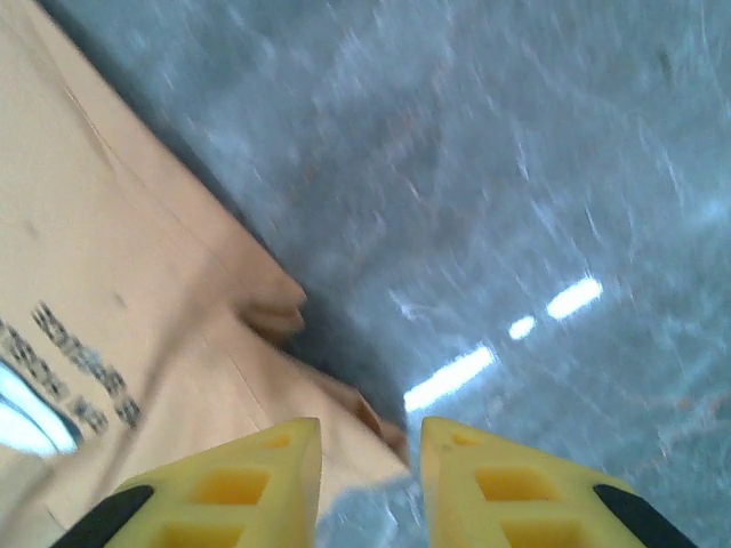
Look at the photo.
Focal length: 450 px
### How far is pixel <585, 33> from me, looking through this camera? A rough figure will do. Answer in a sentence.
Pixel <585, 33> sits 11 centimeters from the camera.

### Is pixel <329, 353> out past 5.7 centimeters from the camera? Answer yes or no.
yes

### Range to pixel <604, 327>? A rough figure will do. Answer in a sentence.
The camera is separated from pixel <604, 327> by 13 centimeters.

### From the camera's point of view, is pixel <496, 523> or pixel <464, 400> farther away? Answer in a sentence.
Of the two, pixel <464, 400> and pixel <496, 523>, the farther is pixel <464, 400>.

### how far between pixel <699, 238> and pixel <585, 33>
A rough figure will do. Answer in a sentence.
From pixel <699, 238> to pixel <585, 33> it is 7 centimeters.

